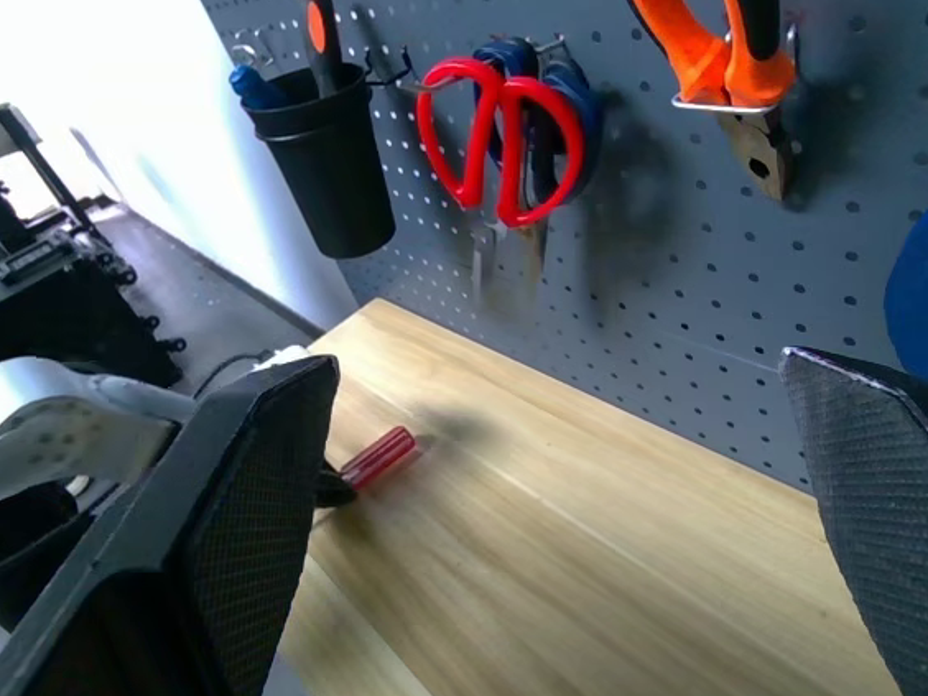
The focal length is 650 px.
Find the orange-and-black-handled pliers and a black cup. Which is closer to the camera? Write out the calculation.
Orange-and-black-handled pliers: pixel (737, 79), depth ~ 22.0 cm
Black cup: pixel (321, 139), depth ~ 40.2 cm
Comparison: 22.0 < 40.2
Closer: orange-and-black-handled pliers
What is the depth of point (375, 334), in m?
0.716
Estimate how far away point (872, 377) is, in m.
0.081
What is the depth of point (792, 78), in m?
0.222
